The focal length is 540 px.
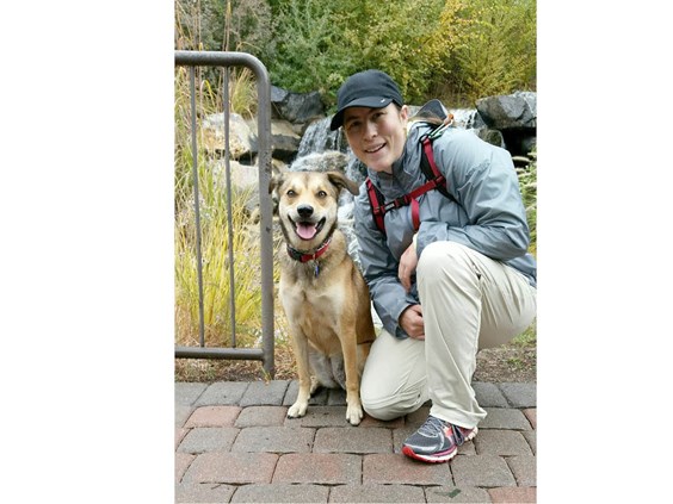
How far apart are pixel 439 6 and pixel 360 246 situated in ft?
3.66

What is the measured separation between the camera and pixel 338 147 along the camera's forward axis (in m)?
4.81

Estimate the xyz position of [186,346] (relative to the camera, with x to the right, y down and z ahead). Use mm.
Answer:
(-848, 534, 3083)

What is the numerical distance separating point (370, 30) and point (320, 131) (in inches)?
81.6

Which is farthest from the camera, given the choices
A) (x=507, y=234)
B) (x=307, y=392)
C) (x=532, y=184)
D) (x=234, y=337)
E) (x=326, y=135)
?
(x=326, y=135)

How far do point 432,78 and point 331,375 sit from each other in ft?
5.09

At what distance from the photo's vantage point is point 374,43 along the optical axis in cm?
241

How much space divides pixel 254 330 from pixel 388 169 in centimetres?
152

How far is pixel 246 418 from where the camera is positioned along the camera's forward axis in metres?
2.41

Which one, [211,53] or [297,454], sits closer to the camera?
[297,454]

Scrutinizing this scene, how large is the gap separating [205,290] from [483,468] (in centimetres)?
188

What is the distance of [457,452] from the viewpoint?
2.04 m

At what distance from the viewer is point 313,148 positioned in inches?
192

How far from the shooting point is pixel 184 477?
194cm

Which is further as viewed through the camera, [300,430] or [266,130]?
[266,130]

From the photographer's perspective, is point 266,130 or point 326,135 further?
point 326,135

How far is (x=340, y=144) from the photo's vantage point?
15.7 ft

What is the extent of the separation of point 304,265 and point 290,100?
1.36 metres

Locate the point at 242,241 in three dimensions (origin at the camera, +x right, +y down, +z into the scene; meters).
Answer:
(-0.61, -0.07, 3.54)

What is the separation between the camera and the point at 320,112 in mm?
3297

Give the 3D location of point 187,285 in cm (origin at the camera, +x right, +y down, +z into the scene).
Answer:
(-86, 19, 315)

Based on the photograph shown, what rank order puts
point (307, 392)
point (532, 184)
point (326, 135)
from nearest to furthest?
point (307, 392), point (532, 184), point (326, 135)

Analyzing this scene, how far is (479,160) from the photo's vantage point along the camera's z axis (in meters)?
2.08
